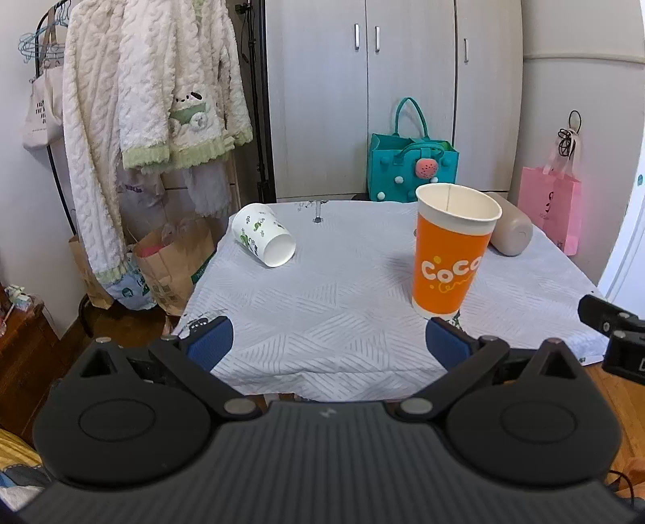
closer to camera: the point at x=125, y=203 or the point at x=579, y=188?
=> The point at x=579, y=188.
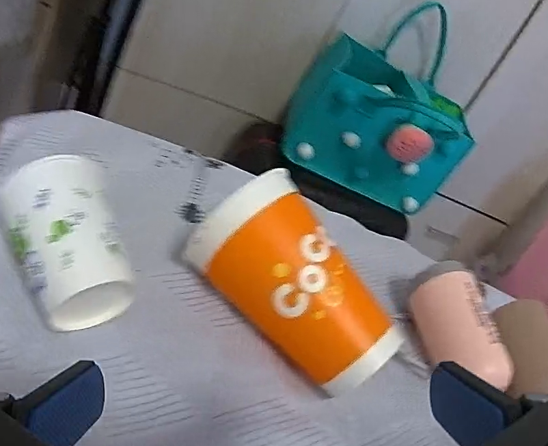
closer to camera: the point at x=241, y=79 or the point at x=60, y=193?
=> The point at x=60, y=193.
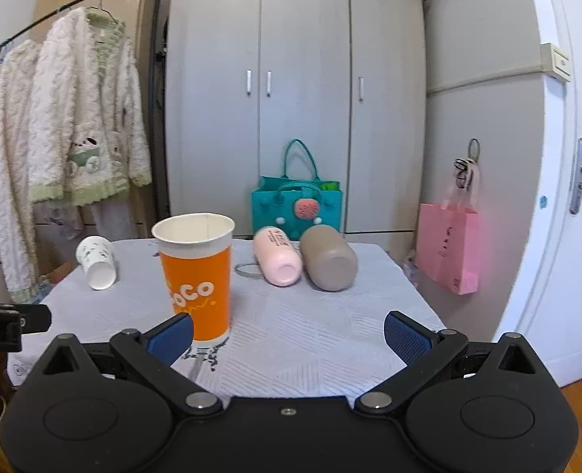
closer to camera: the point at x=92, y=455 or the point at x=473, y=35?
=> The point at x=92, y=455.
